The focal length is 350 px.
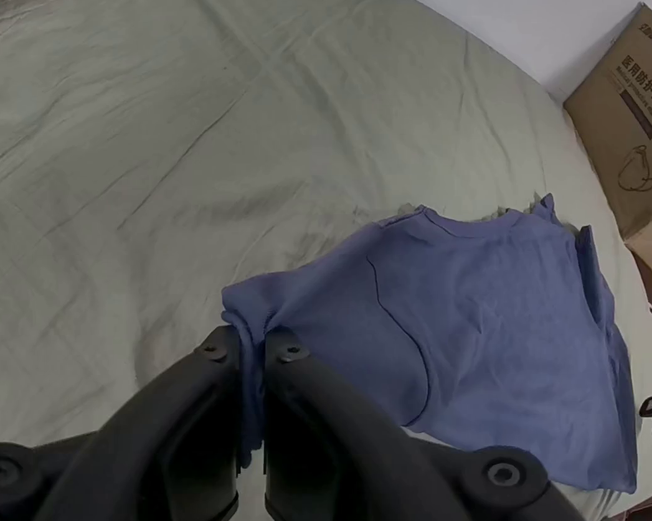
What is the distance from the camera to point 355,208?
341mm

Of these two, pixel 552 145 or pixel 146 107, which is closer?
pixel 146 107

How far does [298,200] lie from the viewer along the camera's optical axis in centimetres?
31.5

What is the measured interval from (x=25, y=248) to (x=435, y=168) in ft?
1.452

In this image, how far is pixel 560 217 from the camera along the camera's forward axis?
0.554 metres

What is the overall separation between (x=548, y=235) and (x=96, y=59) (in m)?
0.626

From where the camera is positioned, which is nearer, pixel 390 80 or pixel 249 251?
pixel 249 251

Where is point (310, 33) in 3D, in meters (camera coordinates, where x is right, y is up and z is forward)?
(-0.012, 0.340, 0.459)

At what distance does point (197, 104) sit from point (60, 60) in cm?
16.5

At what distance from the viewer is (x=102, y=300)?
0.207 meters

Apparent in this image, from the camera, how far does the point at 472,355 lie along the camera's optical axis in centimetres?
31.1

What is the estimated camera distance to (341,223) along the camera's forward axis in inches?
12.84

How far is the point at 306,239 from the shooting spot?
0.302 metres

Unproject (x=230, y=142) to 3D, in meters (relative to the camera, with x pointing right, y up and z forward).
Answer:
(-0.088, 0.110, 0.308)

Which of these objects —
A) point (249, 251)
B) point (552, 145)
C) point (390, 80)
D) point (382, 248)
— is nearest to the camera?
point (249, 251)

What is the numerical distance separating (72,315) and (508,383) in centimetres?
37.6

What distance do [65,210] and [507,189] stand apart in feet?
1.833

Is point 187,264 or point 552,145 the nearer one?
point 187,264

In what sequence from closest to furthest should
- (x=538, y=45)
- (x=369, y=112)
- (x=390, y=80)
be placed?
(x=369, y=112)
(x=390, y=80)
(x=538, y=45)

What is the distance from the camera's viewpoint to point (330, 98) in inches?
15.84

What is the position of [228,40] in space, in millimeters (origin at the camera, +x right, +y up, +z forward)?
(-117, 277, 373)

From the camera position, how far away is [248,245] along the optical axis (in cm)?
27.6

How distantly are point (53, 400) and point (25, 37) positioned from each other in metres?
0.386
